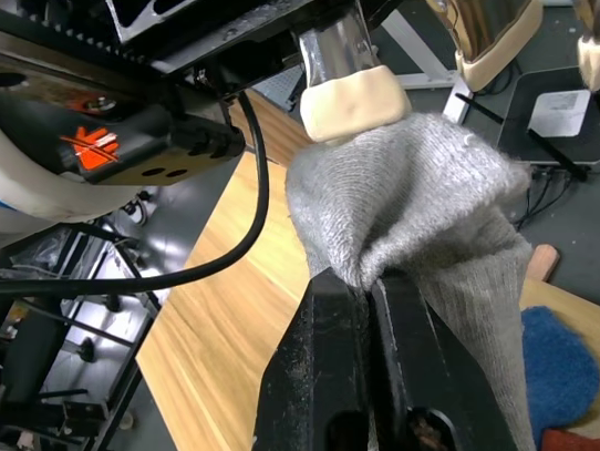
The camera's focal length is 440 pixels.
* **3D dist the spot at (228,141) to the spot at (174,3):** 0.03 meters
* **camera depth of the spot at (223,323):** 0.44 meters
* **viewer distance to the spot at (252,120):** 0.20 meters
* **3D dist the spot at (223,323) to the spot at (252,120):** 0.29 meters
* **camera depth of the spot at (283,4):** 0.08 meters
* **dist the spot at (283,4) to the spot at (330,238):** 0.05 meters
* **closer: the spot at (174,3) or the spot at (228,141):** the spot at (174,3)
